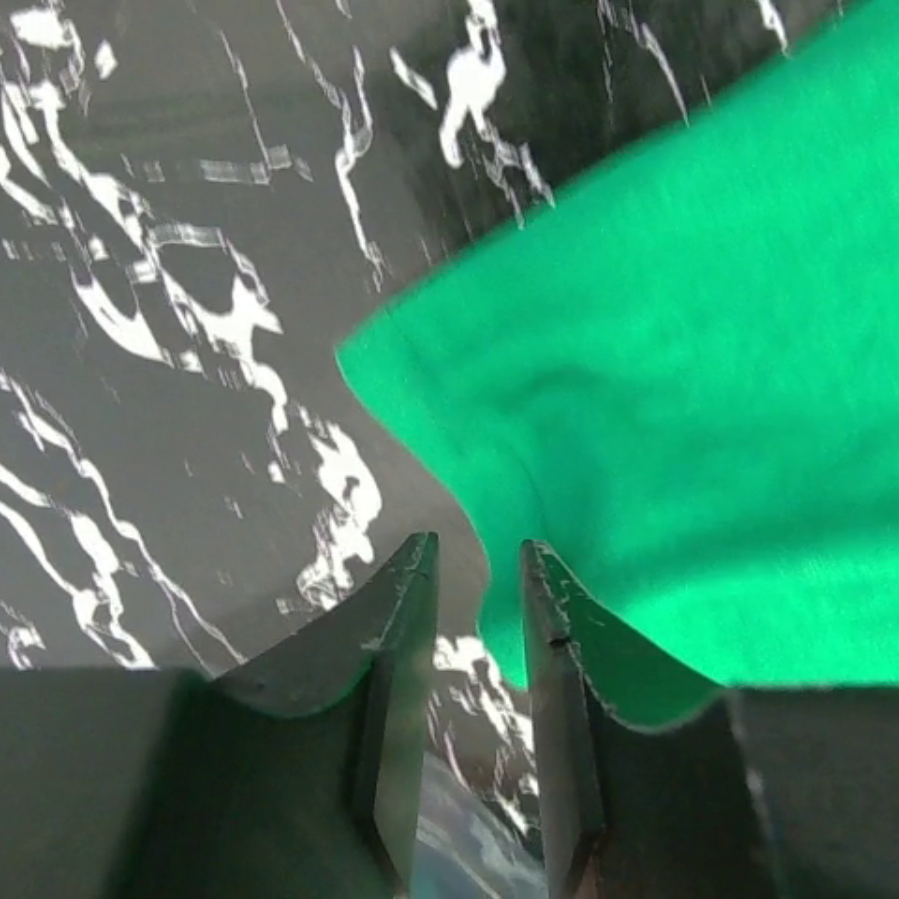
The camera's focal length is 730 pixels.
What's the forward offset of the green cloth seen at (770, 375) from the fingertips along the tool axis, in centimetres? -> Approx. 3.7 centimetres.
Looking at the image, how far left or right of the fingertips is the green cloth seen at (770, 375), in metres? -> I'd say 0.065 metres to the right.
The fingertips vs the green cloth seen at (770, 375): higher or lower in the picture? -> In the picture, the fingertips appear lower than the green cloth seen at (770, 375).
